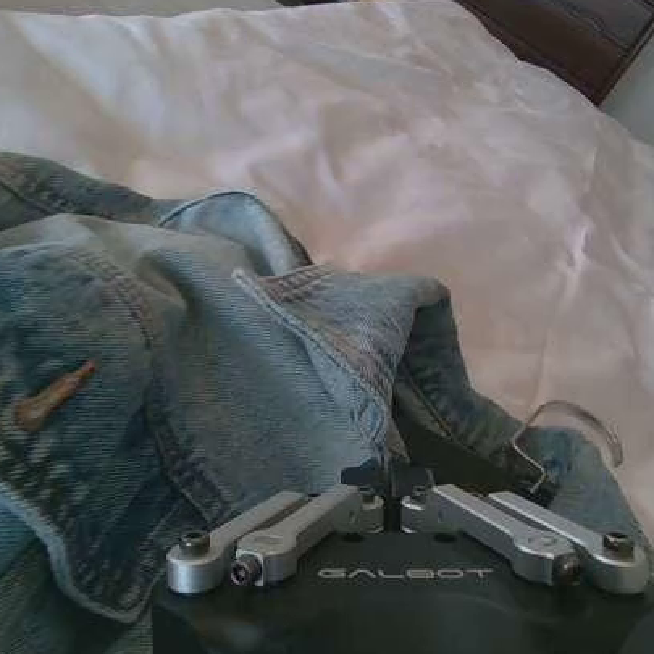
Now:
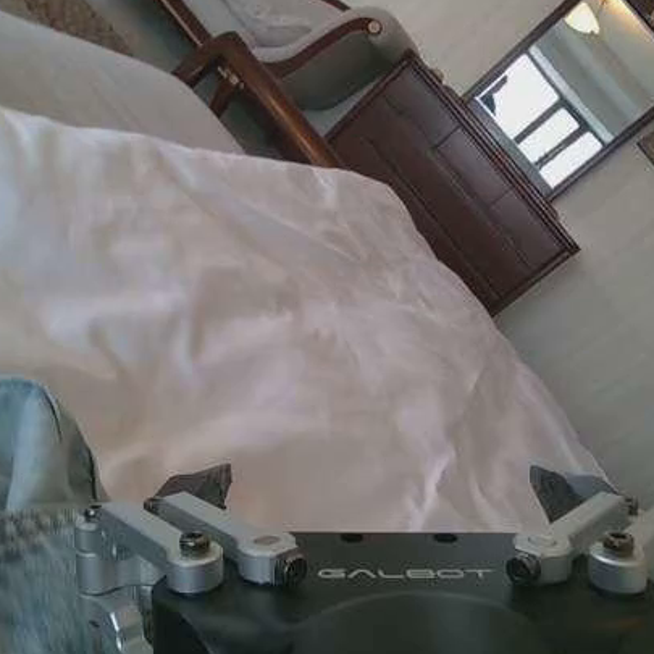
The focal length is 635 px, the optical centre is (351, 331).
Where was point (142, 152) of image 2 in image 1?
[228, 22]
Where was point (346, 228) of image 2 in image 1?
[425, 49]
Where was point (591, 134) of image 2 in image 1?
out of view
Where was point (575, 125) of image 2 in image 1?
out of view
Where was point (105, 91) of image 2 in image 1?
out of view
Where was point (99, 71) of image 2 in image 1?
out of view
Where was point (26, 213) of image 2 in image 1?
[166, 93]
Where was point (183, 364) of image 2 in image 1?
[331, 187]
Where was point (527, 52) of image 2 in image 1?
out of view
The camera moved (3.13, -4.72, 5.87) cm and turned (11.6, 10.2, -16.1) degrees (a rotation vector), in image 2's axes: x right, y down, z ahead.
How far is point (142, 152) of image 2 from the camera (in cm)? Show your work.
In image 1: (228, 22)
Lens distortion: small
Without the rotation = (228, 22) rotated by (-11.6, -10.2, 16.1) degrees = (193, 123)
Parallax in x = 193 − 142 = 51 px
Pixels from centre = 193 − 351 = -158 px
Depth = (focal length × move right − pixels from centre × move ahead) / parallax = (635 × 3.13 − (-158) × 5.87) / 51 = (1987.55 − (-927.46)) / 51 = 2915.01 / 51 = 57.2 cm
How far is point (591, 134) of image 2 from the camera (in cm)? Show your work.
In image 1: out of view, so can't triangulate
Depth ≈ 295.2 cm
